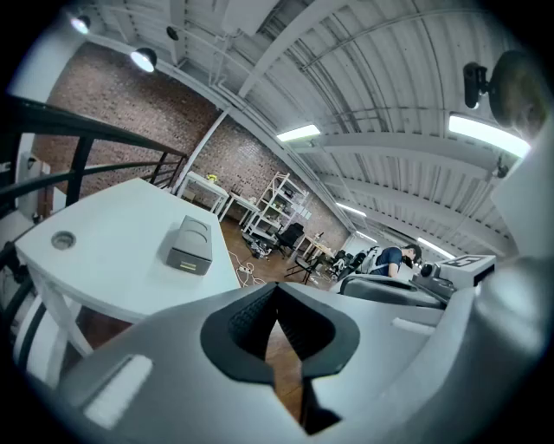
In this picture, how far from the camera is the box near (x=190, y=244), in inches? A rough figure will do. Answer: Roughly 13 in.
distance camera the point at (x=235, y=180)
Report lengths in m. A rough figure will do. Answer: Roughly 3.16 m.
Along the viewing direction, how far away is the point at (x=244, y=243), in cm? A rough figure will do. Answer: Roughly 260 cm.
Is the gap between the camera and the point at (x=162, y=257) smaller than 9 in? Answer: No.
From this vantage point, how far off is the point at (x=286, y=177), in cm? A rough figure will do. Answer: Roughly 311 cm.
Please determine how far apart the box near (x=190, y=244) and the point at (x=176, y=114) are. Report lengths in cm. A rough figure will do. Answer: Roughly 340 cm.
